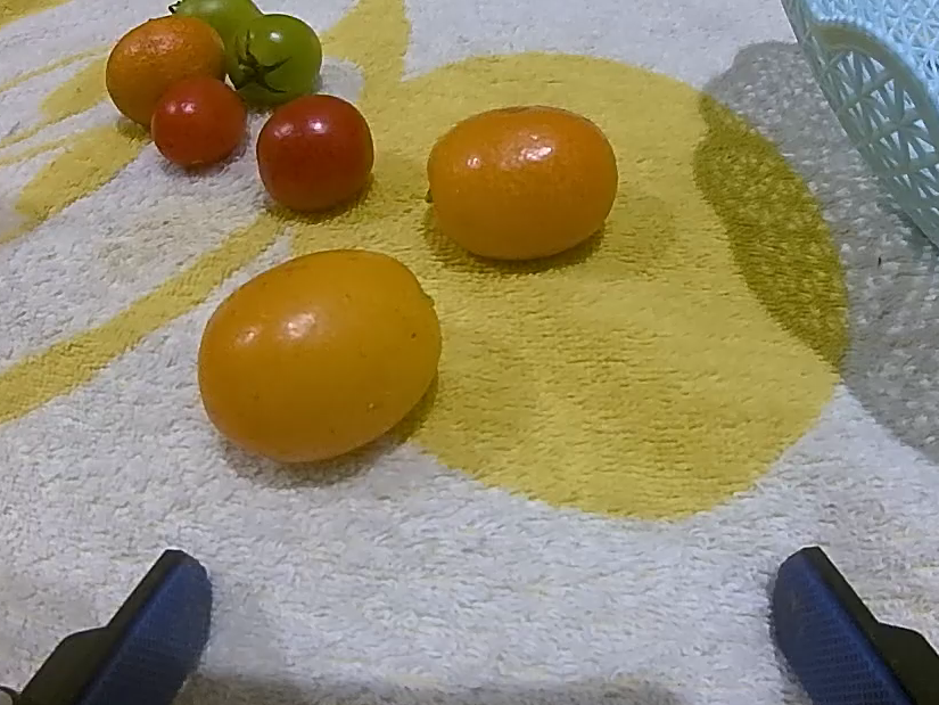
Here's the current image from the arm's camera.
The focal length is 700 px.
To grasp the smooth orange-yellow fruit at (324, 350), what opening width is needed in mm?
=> 43 mm
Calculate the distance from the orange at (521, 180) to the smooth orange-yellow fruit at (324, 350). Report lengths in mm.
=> 57 mm
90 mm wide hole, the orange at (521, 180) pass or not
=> Yes
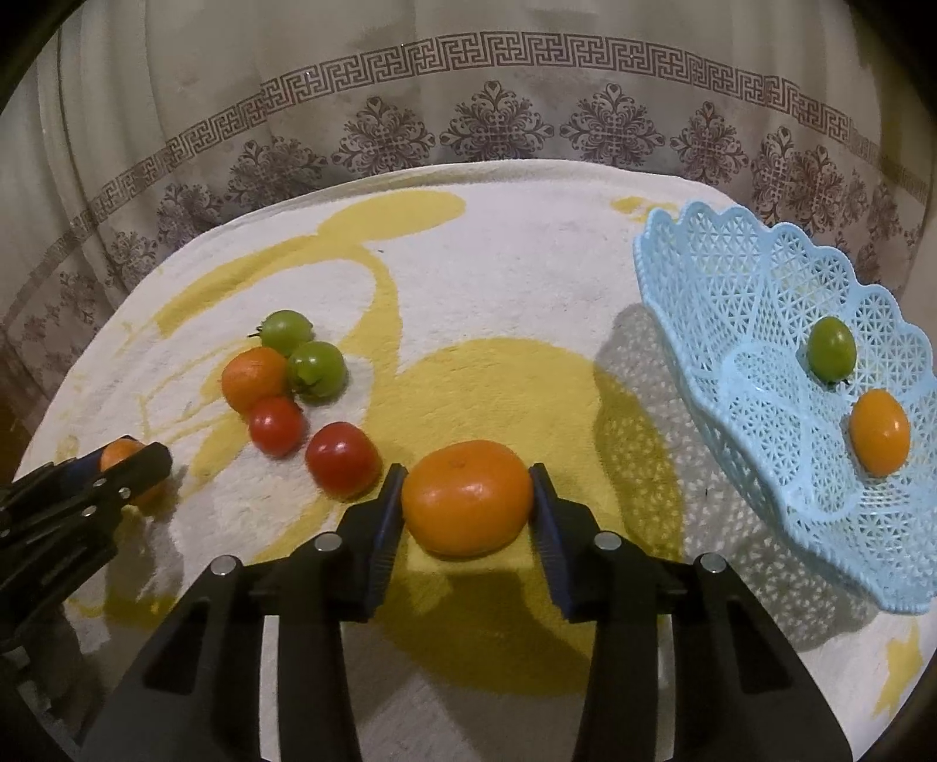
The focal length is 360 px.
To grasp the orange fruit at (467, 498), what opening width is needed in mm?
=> 40 mm
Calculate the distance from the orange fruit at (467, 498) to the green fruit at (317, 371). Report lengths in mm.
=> 98 mm
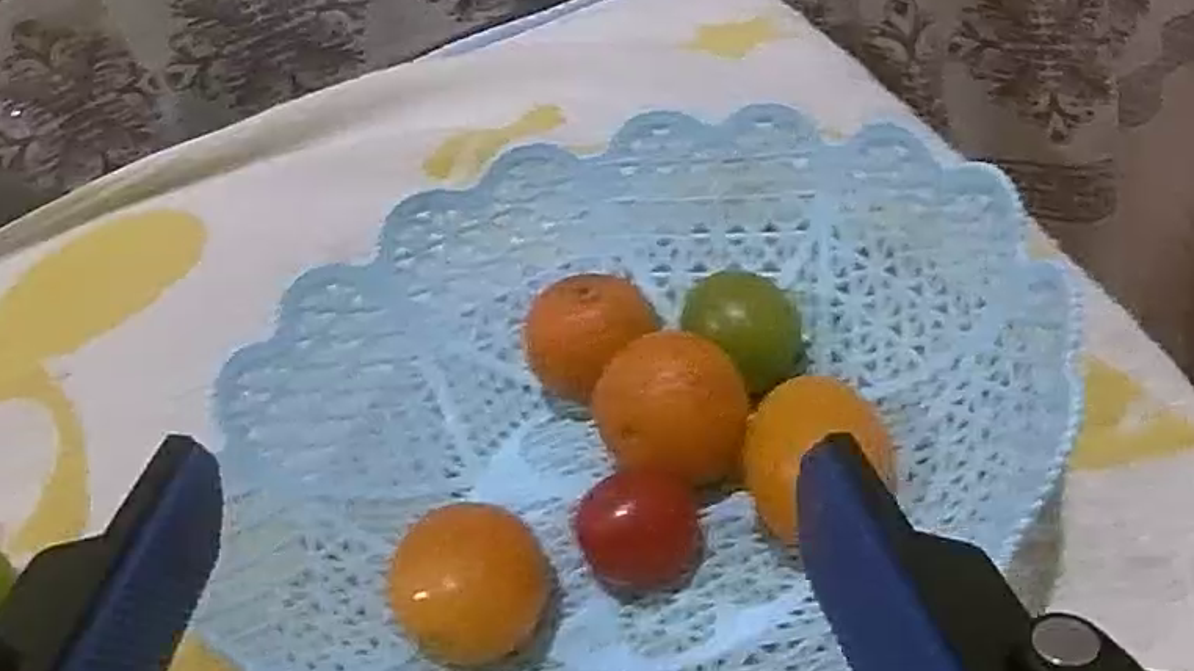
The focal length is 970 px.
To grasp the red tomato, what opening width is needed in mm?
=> 28 mm
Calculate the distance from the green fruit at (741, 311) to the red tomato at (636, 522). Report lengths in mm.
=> 67 mm
